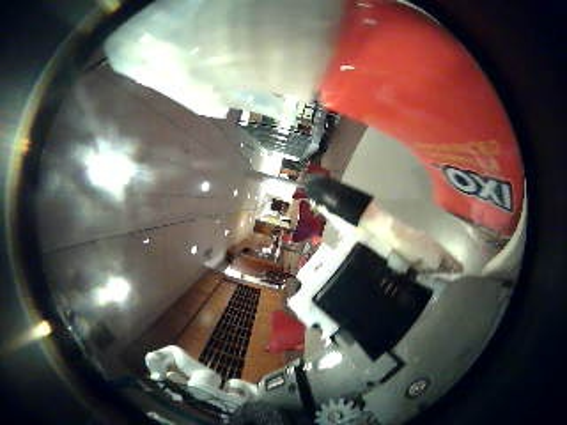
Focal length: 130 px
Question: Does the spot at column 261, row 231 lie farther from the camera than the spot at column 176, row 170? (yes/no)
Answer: yes

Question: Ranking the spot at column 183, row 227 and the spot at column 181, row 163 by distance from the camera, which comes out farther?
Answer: the spot at column 183, row 227

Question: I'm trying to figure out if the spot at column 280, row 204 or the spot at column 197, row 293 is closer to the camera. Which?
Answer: the spot at column 197, row 293

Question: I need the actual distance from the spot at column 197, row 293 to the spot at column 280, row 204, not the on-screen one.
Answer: 4.85 m

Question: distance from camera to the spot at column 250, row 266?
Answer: 5.34 m

